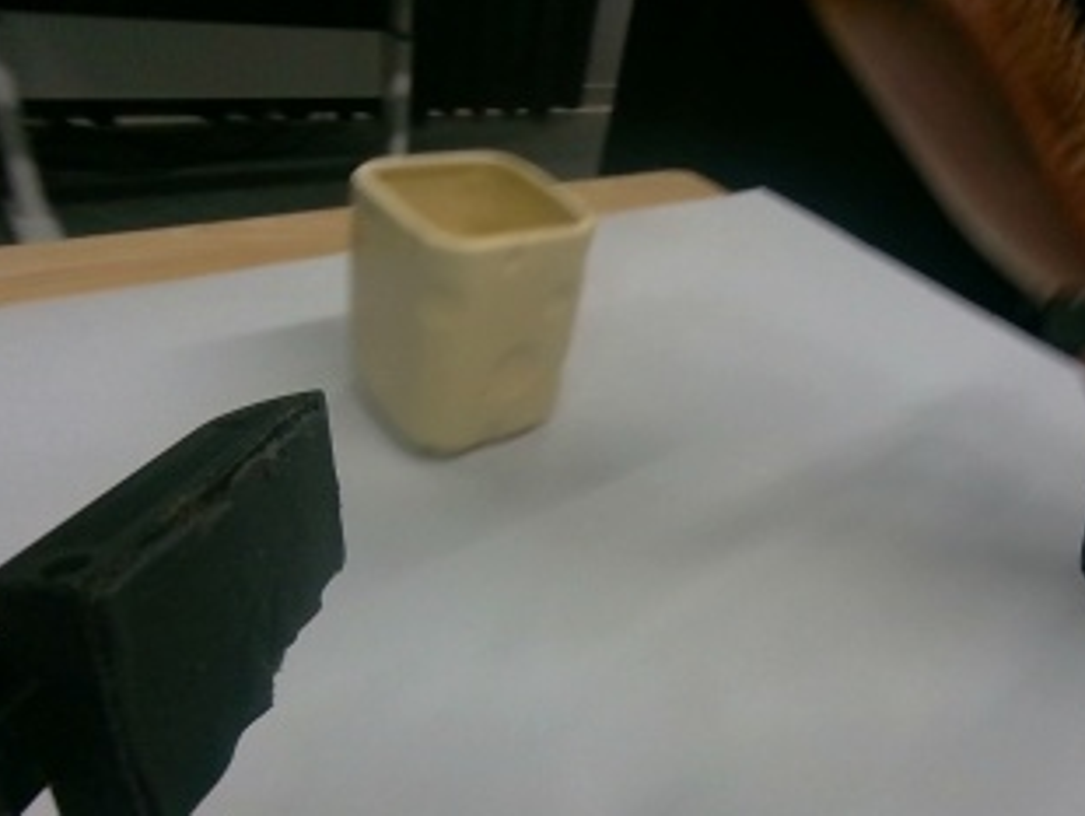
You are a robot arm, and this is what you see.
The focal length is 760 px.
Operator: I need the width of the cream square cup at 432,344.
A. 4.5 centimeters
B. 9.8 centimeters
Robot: B
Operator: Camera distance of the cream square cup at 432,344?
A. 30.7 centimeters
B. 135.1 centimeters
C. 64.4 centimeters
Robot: A
